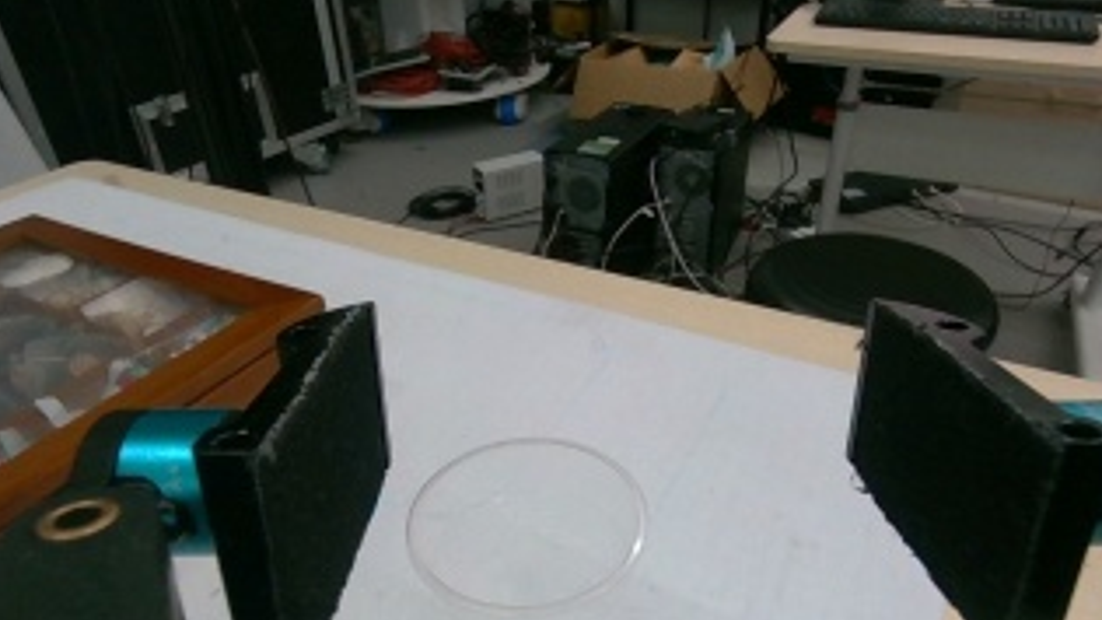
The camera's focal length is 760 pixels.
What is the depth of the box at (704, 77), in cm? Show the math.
Physical size: about 67.3 cm
Opposite edges: (578, 77), (774, 77)
Size in pixels = 774 - 578 = 196 px
Depth = focal length * physical size / size in pixels = 760 * 67.3 / 196 = 261.0 cm
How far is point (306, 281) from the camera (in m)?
0.539
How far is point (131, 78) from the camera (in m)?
1.865
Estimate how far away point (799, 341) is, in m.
0.489
